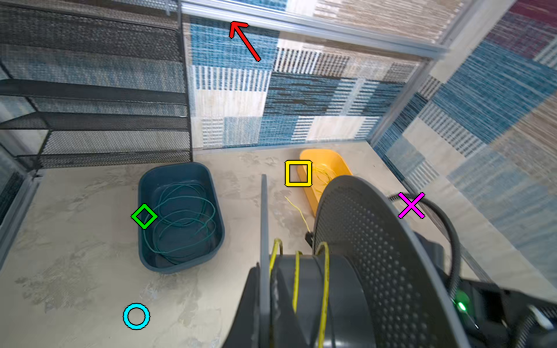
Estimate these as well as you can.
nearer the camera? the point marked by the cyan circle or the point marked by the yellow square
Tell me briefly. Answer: Looks like the point marked by the cyan circle.
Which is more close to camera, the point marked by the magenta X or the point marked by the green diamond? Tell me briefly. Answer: Looks like the point marked by the green diamond.
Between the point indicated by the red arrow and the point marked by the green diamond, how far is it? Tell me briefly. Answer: Straight line: 45.4 centimeters.
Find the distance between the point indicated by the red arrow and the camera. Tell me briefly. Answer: Roughly 45.0 centimeters from the viewpoint.
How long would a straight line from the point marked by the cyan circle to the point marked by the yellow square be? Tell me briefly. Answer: Around 51.7 centimeters.
